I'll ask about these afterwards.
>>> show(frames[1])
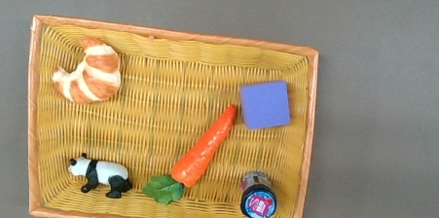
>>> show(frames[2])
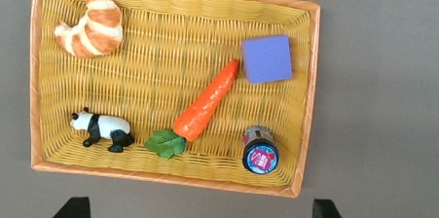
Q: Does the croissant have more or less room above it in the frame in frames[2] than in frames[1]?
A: less
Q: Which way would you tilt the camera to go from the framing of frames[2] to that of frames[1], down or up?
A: up
